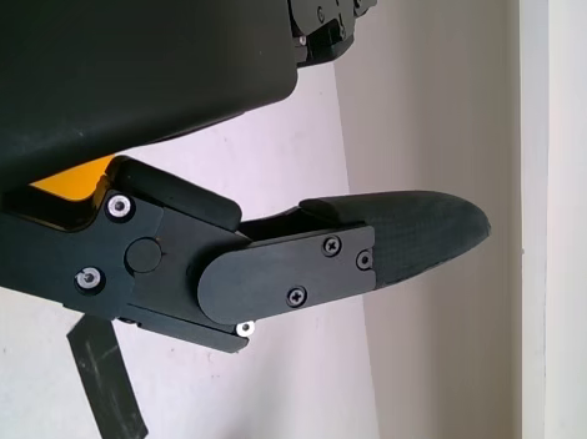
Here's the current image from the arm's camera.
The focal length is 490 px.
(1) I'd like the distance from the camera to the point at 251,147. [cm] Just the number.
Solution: 36.8
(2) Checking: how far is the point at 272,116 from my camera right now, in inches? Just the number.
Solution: 15.9
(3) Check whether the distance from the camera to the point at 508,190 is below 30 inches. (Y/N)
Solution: Y
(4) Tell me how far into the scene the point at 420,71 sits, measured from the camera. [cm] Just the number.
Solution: 53.5
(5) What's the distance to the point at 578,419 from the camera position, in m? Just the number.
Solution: 0.648
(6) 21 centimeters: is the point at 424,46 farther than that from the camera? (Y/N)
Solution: Y
